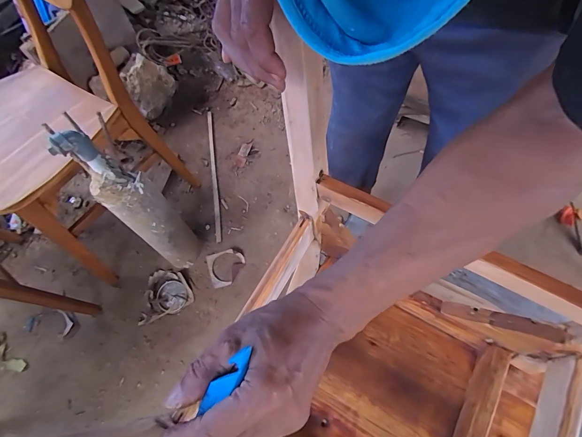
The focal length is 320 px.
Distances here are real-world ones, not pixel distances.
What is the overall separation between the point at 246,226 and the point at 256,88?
701 millimetres

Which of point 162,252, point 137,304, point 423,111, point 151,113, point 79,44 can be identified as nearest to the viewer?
point 423,111

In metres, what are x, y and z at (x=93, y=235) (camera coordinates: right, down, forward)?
(-0.731, 0.062, 1.200)

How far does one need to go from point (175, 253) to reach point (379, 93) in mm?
721

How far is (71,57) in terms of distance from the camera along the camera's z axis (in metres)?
1.133

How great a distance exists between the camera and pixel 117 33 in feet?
4.036

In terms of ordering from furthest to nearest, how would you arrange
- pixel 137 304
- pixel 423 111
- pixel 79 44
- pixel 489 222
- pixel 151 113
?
pixel 151 113 → pixel 79 44 → pixel 137 304 → pixel 423 111 → pixel 489 222

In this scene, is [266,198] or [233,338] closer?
[233,338]

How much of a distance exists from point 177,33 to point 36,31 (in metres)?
0.687

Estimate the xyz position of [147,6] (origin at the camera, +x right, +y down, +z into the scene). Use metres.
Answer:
(-0.644, -0.952, 1.459)

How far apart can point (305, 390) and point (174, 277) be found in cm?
95.3

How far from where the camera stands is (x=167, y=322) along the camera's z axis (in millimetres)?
1034

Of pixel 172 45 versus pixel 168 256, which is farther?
pixel 172 45

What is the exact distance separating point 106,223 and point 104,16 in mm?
737

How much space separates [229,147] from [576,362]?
1.220m

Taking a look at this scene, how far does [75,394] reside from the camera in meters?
0.944

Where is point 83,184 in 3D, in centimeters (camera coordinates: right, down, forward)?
(-82.0, -13.4, 128.3)

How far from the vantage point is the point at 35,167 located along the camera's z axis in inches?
30.23

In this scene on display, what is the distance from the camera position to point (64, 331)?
1025mm

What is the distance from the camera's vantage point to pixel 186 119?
1.449m

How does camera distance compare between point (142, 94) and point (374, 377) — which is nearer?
point (374, 377)

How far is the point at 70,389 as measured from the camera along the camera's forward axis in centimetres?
95.5

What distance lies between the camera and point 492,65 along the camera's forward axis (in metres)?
0.454
